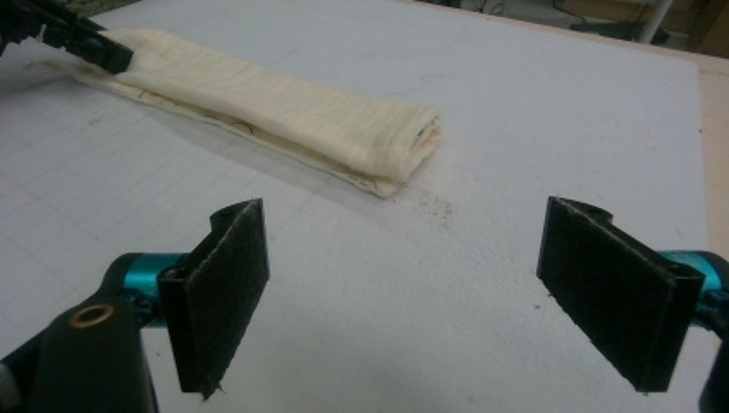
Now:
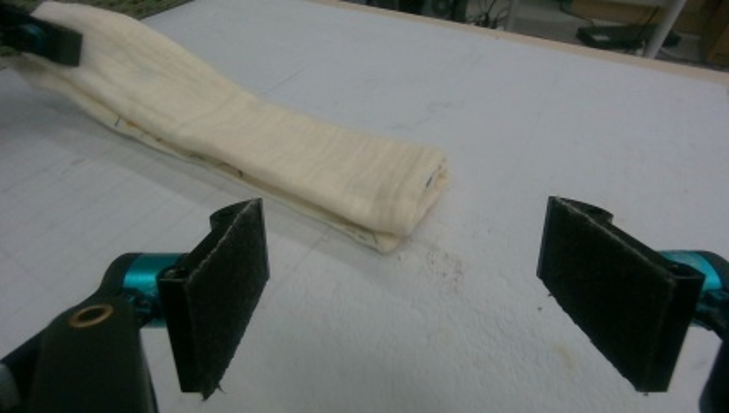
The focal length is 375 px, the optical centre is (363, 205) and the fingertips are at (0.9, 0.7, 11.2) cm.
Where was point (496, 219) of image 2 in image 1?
[482, 170]
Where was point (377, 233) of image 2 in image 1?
[375, 179]
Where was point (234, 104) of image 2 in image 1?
[247, 73]
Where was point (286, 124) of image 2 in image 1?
[293, 88]
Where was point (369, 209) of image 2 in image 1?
[366, 154]
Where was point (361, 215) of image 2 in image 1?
[359, 160]
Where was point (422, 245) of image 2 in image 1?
[415, 190]
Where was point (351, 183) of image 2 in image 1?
[350, 133]
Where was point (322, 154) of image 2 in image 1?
[325, 110]
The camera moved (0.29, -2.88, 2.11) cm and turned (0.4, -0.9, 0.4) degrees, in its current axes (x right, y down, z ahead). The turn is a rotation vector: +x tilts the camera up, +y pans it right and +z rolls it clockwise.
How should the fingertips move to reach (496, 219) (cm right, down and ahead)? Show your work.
Match in image 1: (482, 170)
Lens distortion: small
Without the rotation = (482, 170) rotated by (-0.4, 0.9, -0.4) degrees = (488, 172)
Disparity in y = 172 - 219 = -47 px
Pixels from centre = 172 - 205 = -33 px
Depth = (focal length * move down - pixels from centre * move ahead) / disparity = (375 * (-2.88) - (-33) * 2.11) / (-47) = (-1080 - (-69.63)) / (-47) = -1010.37 / (-47) = 21.5 cm
Right of the camera = (x - centre x) * depth / focal length = (496 - 363) * 21.5 / 375 = 7.6 cm
Down from the camera = (y - centre y) * depth / focal length = (219 - 205) * 21.5 / 375 = 0.8 cm
Offset = (right, down, depth) - fingertips = (7.6, 0.8, 21.5) - (0.9, 0.7, 11.2) = (6.7, 0.1, 10.3) cm
Between the fingers? no
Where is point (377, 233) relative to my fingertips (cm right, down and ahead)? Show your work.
Match in image 1: (375, 179)
Lens distortion: small
Without the rotation = (375, 179) rotated by (-0.4, 0.9, -0.4) degrees = (381, 182)
Disparity in y = 182 - 233 = -51 px
Pixels from centre = 182 - 205 = -23 px
Depth = (focal length * move down - pixels from centre * move ahead) / disparity = (375 * (-2.88) - (-23) * 2.11) / (-51) = (-1080 - (-48.53)) / (-51) = -1031.47 / (-51) = 20.2 cm
Right of the camera = (x - centre x) * depth / focal length = (377 - 363) * 20.2 / 375 = 0.8 cm
Down from the camera = (y - centre y) * depth / focal length = (233 - 205) * 20.2 / 375 = 1.5 cm
Offset = (right, down, depth) - fingertips = (0.8, 1.5, 20.2) - (0.9, 0.7, 11.2) = (-0.1, 0.8, 9.0) cm
Between the fingers? no
